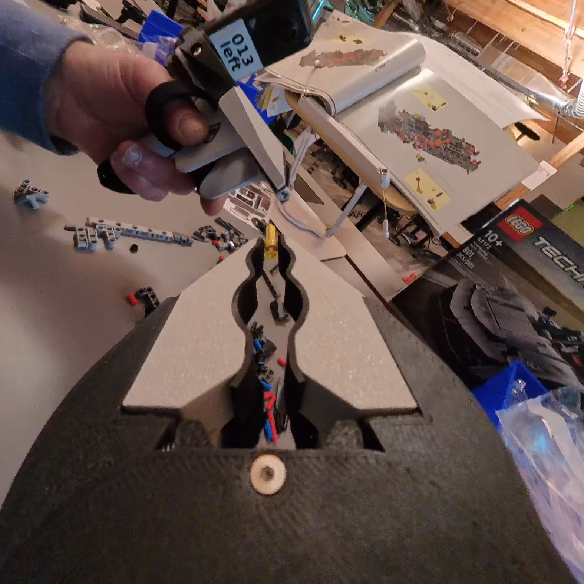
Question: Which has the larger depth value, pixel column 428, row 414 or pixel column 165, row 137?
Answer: pixel column 165, row 137

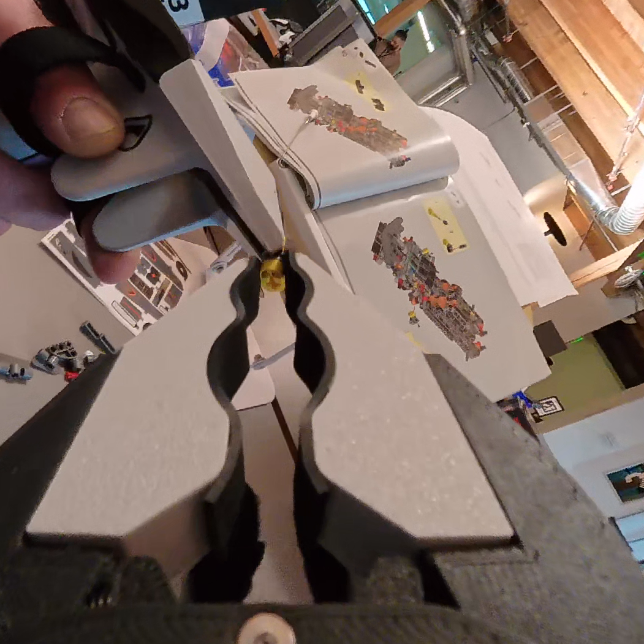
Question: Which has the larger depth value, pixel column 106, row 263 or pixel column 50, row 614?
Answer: pixel column 106, row 263

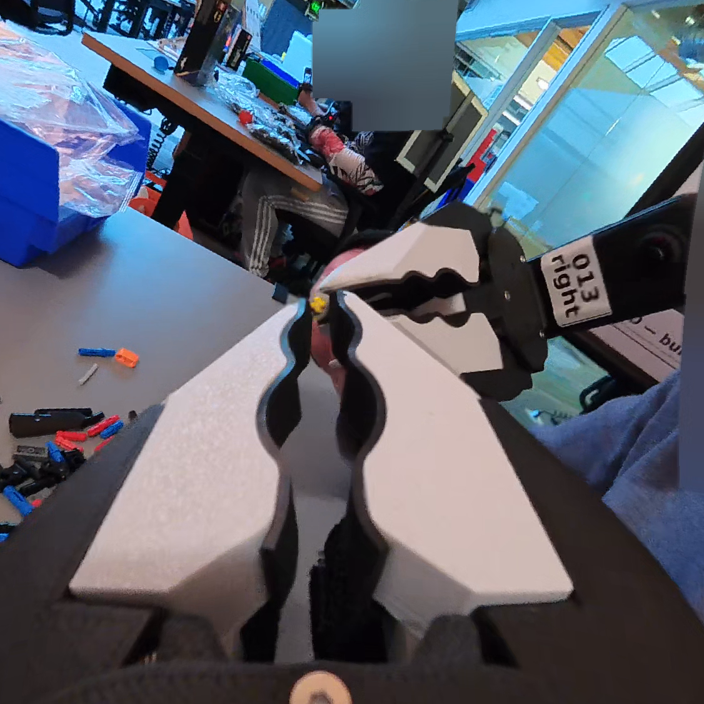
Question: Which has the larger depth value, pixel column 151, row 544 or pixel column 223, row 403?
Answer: pixel column 223, row 403

